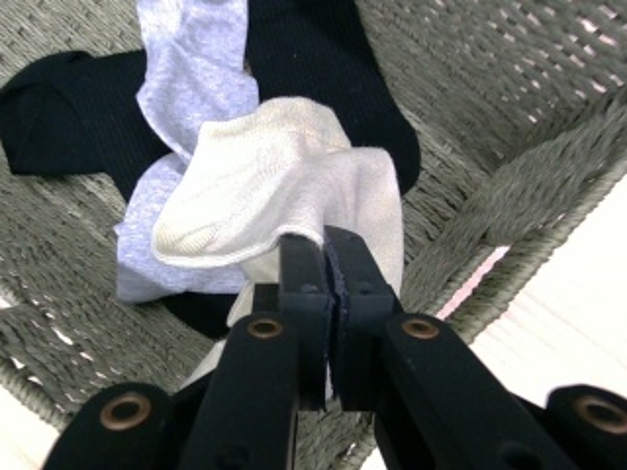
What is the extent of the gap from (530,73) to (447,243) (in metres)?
0.096

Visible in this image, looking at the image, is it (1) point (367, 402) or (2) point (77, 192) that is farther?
(2) point (77, 192)

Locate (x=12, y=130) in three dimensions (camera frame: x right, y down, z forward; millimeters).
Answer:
(-180, -63, 239)

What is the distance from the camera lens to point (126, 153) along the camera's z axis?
244mm

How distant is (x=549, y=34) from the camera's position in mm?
196

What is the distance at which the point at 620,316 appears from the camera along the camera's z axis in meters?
0.281

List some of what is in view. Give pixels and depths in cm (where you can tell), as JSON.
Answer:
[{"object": "cream sock", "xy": [277, 196]}, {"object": "black sock", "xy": [59, 108], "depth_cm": 24.3}, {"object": "grey sock", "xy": [189, 67], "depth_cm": 23.0}]

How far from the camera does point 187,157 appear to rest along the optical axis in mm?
209

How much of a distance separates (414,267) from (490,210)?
2.22 inches

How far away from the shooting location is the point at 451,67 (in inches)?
10.45

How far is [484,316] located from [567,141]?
0.101 m

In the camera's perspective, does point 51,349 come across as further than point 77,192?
No

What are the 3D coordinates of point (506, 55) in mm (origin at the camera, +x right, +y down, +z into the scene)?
(98, -92, 226)

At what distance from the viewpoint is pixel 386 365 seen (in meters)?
0.072

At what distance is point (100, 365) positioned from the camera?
19.8 centimetres

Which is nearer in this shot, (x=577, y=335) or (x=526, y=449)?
(x=526, y=449)

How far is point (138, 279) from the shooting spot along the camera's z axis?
23.5 centimetres

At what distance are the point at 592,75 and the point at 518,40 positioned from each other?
0.036 meters
